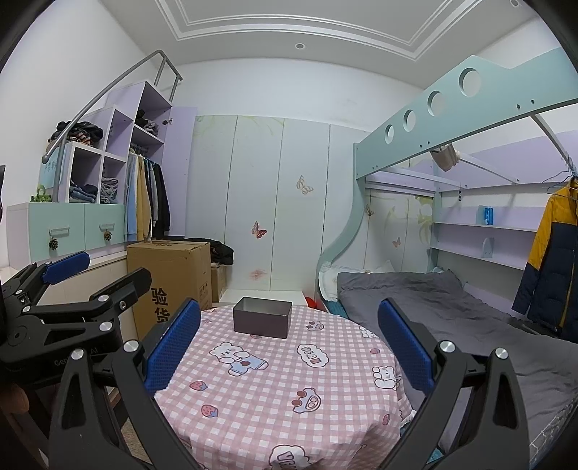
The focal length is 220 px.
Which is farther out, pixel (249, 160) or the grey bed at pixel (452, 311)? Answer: Probably pixel (249, 160).
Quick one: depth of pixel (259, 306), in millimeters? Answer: Approximately 619 mm.
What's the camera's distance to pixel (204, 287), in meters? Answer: Its depth is about 1.23 m.
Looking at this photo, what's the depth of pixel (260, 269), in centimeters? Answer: Pixel (260, 269) sits about 180 cm away.
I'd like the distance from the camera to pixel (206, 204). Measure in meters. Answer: Pixel (206, 204) sits about 1.72 m away.
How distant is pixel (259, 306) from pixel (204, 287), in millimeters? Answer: It comes to 738 mm.
